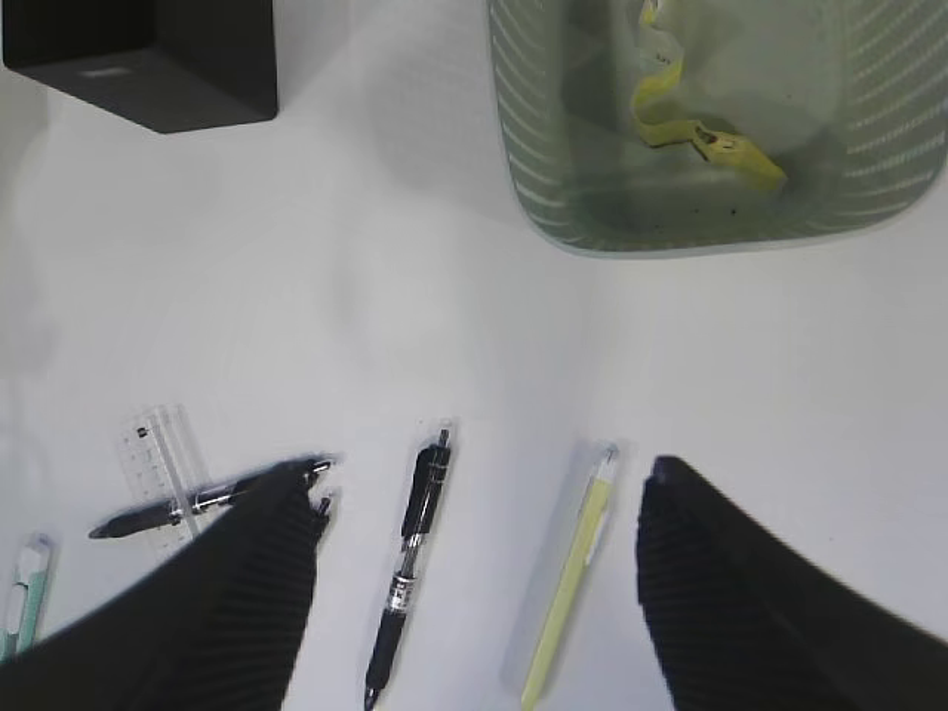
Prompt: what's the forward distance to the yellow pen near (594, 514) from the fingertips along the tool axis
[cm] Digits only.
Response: 16.9

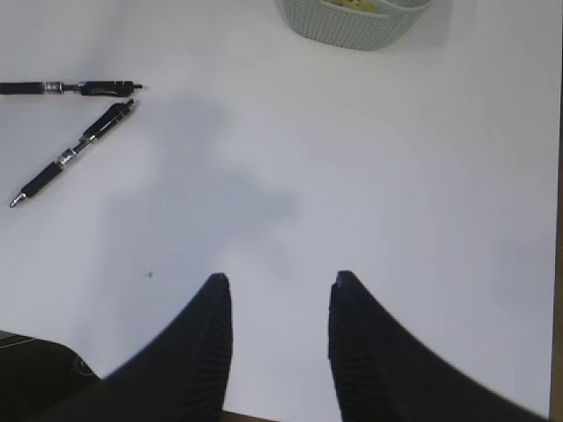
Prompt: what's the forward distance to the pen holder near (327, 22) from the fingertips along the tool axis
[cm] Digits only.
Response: 36.0

